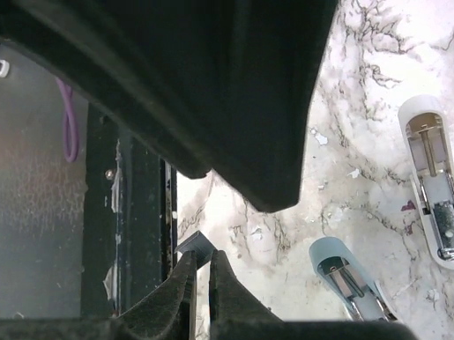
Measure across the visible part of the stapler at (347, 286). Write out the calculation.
Actual size ≈ 2.4 cm
Edges: (337, 295), (366, 272)
Size in pixels = √((366 - 337)² + (295 - 272)²) = 37 px
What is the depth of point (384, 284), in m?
0.244
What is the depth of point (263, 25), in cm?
7.6
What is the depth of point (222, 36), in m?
0.073
